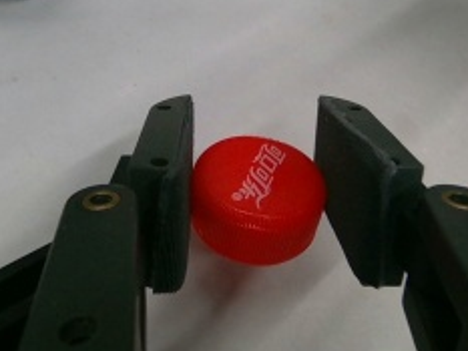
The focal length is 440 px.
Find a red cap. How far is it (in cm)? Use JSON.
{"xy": [258, 197], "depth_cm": 8.9}
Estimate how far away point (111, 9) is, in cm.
14.5
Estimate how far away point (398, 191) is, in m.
0.08
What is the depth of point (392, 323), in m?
0.11
